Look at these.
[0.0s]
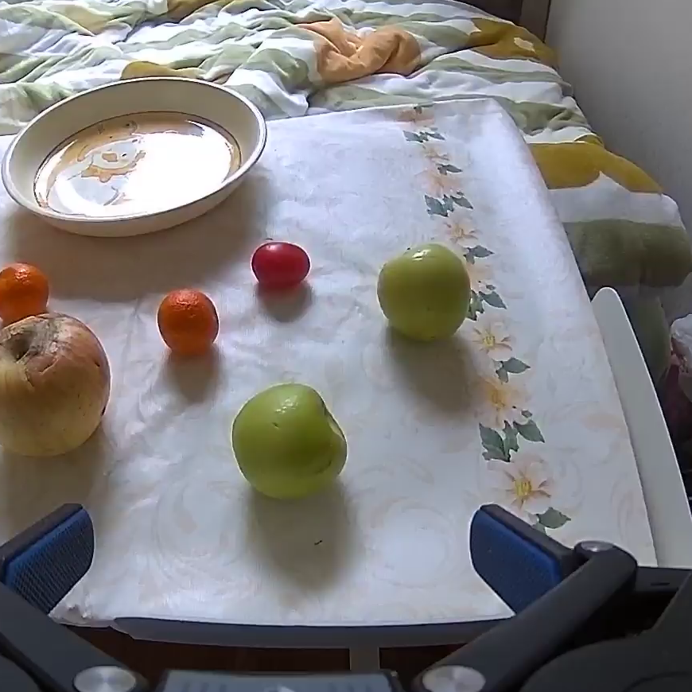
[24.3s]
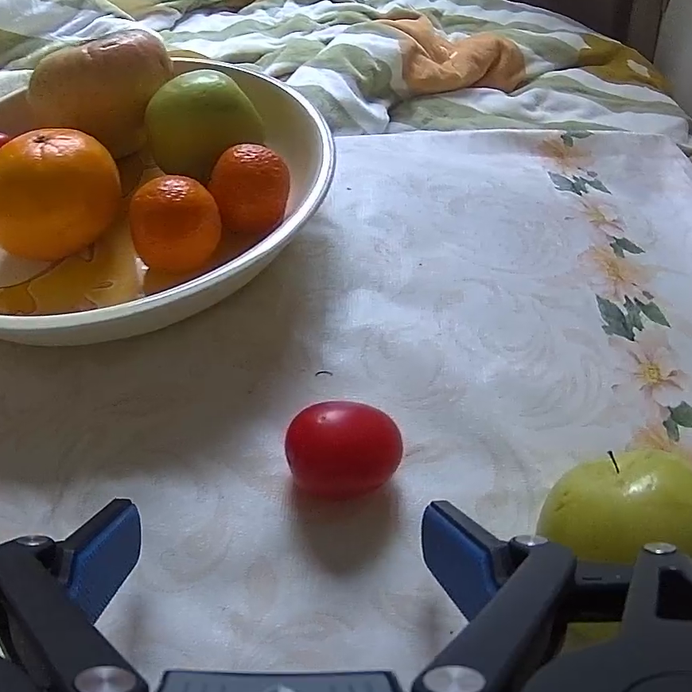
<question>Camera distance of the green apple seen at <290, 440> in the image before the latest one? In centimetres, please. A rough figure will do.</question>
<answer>25 cm</answer>
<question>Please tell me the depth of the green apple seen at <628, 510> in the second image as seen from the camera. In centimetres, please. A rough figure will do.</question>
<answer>12 cm</answer>
